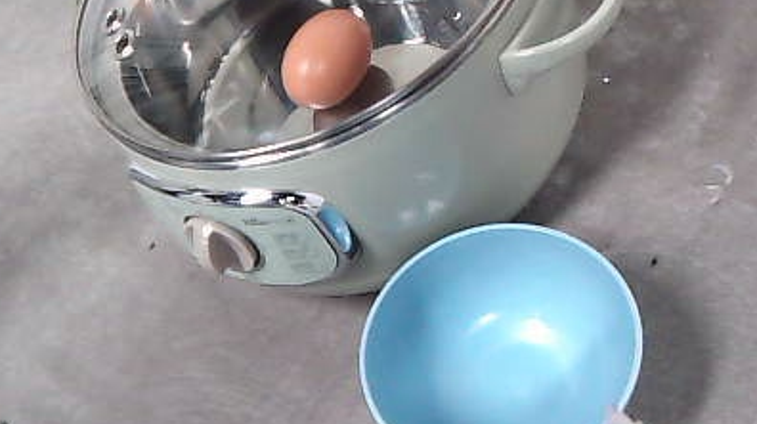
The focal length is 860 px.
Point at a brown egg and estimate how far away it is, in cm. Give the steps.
Location: (325, 54)
Edge pixels: (297, 104), (356, 15)
Apparent size = √((356 − 297)² + (104 − 15)²) = 107 px
Real size ≈ 5.6 cm
Distance = focal length × real size ÷ apparent size = 860 × 5.6 ÷ 107 = 45.0 cm
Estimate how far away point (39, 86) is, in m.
0.674
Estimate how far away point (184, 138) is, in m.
0.458
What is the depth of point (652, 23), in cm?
48.4
